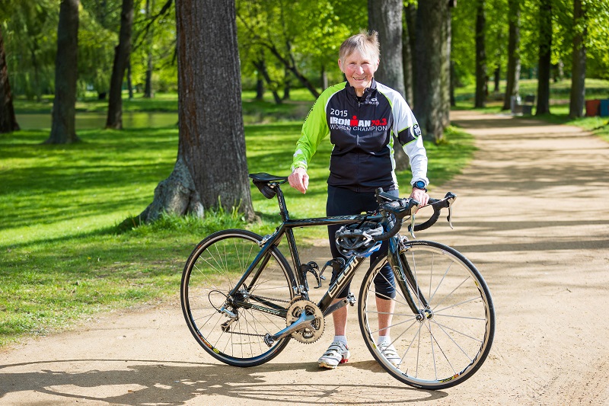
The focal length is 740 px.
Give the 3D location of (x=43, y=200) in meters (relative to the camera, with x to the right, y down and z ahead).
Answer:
(-5.00, -0.04, 14.23)

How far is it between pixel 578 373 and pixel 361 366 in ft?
4.28

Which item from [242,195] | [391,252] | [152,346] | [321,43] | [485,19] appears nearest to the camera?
[391,252]

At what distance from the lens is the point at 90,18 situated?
136ft

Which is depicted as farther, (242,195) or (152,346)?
(242,195)

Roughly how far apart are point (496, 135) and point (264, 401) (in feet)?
71.1

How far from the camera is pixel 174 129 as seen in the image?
99.0ft

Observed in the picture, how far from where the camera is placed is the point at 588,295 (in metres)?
6.17

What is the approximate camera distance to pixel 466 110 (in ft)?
140

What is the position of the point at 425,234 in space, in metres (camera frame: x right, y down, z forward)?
(1.45, 0.38, 8.90)

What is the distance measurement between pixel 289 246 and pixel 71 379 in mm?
1558

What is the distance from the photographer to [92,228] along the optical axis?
10.6m

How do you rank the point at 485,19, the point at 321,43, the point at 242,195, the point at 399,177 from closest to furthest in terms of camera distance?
1. the point at 242,195
2. the point at 399,177
3. the point at 321,43
4. the point at 485,19

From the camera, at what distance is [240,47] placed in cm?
3281

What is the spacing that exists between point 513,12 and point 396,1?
19.7m

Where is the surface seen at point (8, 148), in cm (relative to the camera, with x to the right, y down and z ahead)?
(-884, -164, 2219)

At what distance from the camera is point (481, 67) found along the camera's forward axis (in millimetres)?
41750

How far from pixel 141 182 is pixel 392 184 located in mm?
12081

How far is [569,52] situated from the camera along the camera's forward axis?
29656 millimetres

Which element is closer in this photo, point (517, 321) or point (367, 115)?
point (367, 115)

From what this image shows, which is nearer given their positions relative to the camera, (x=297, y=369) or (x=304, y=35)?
(x=297, y=369)

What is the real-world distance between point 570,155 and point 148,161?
10.7 metres

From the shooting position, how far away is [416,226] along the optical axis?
431cm
